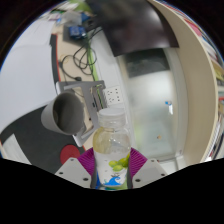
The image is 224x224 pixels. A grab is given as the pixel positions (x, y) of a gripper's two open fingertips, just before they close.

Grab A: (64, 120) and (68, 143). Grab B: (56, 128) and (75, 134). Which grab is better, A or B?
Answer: A

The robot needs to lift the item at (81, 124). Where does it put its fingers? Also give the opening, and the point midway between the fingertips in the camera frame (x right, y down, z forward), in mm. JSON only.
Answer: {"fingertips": [[46, 131], [60, 91]], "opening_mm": 90, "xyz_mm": [-115, -4, 140]}

